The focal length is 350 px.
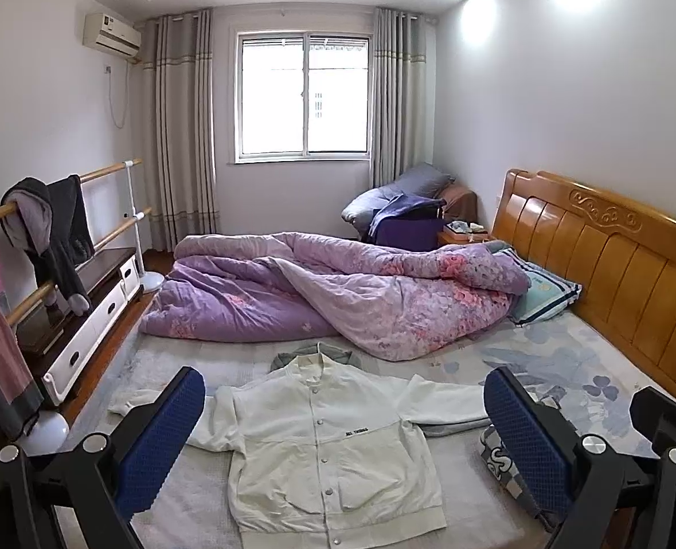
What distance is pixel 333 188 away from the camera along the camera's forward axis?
3.444m

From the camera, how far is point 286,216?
3.450 meters

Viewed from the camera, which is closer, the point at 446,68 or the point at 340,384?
the point at 340,384

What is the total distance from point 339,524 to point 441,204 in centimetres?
239.1

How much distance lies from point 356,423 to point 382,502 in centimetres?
26.1

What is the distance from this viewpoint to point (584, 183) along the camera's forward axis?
4.709 ft

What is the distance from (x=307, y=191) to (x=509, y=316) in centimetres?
246.9

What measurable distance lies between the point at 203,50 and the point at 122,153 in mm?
1198

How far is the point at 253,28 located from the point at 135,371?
10.425ft

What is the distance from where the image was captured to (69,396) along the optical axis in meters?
1.391

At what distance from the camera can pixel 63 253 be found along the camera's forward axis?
4.605 ft

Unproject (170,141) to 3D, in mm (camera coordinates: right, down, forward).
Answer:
(-1576, -1236, 2871)

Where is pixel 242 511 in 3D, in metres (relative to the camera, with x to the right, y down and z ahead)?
(-0.207, 0.512, 0.616)

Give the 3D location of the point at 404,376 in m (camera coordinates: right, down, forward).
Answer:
(0.217, 0.335, 1.109)

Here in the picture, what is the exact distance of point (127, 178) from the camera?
2362 millimetres

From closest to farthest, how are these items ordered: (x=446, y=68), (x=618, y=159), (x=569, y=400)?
(x=569, y=400) < (x=618, y=159) < (x=446, y=68)

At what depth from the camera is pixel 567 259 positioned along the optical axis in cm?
145.8

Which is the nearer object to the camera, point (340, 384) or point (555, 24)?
point (340, 384)

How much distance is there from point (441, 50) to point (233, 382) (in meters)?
3.431

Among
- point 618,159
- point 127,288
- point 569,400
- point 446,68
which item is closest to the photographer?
point 569,400

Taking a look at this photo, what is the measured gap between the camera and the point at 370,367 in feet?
3.793

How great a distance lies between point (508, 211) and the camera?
79.17 inches

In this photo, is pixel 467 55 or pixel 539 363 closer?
pixel 539 363
